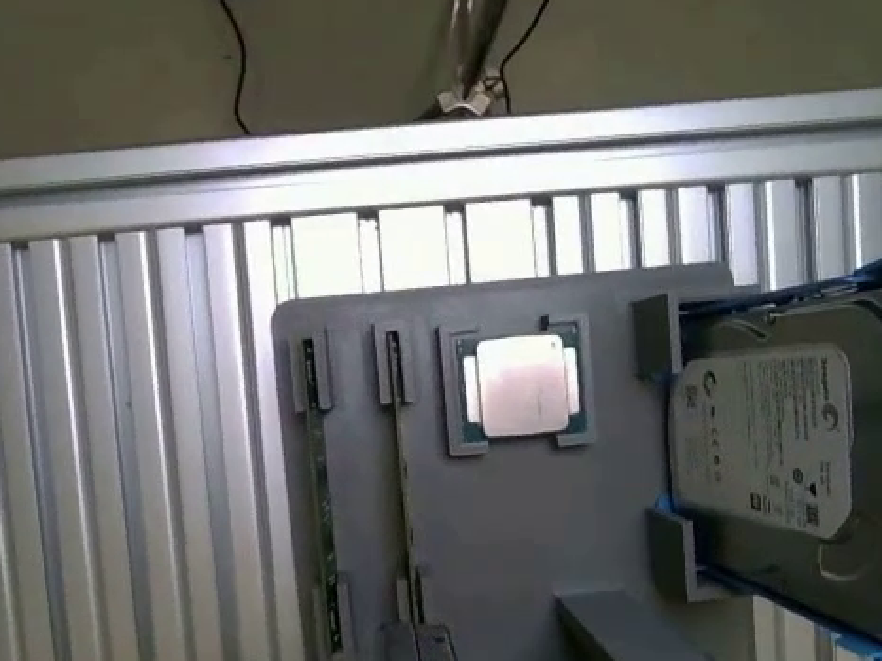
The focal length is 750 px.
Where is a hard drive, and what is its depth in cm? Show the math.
Pixel: (803, 421)
Edges: (809, 291), (812, 613)
Size in the image = sqrt((812 - 809)**2 + (613 - 291)**2) = 322 px
True size ~ 10.3 cm
Depth = focal length * true size / size in the image = 750 * 10.3 / 322 = 24.0 cm
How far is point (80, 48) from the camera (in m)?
1.166
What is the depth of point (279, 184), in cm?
33.9
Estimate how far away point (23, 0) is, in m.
1.164
